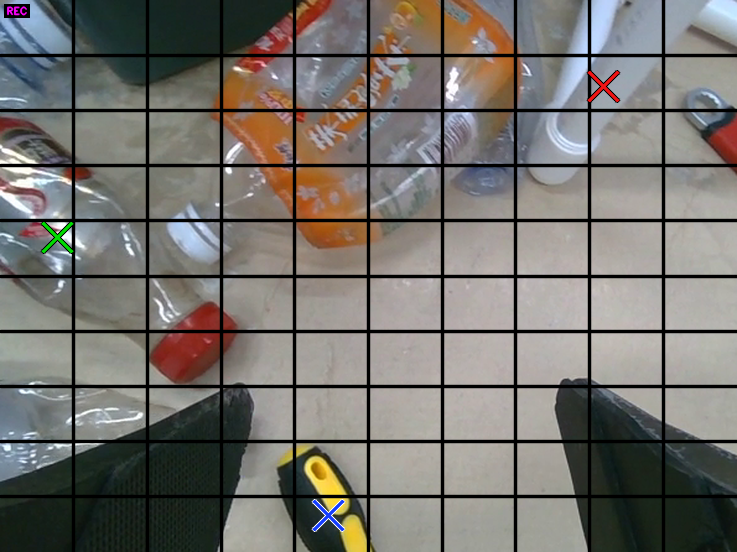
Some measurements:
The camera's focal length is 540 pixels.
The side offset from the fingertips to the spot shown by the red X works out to 3 inches to the right.
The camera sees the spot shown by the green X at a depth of 9 inches.
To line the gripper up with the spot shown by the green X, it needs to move 7 inches to the left.
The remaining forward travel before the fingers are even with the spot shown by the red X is 7 inches.
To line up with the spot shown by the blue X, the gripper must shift left.
